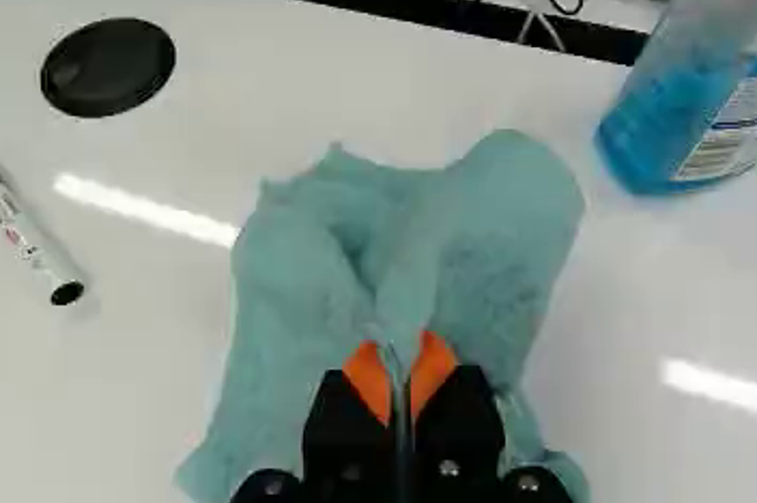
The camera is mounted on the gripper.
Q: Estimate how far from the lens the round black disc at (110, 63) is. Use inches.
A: Roughly 13.2 in.
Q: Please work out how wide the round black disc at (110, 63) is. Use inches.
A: Roughly 3.5 in.
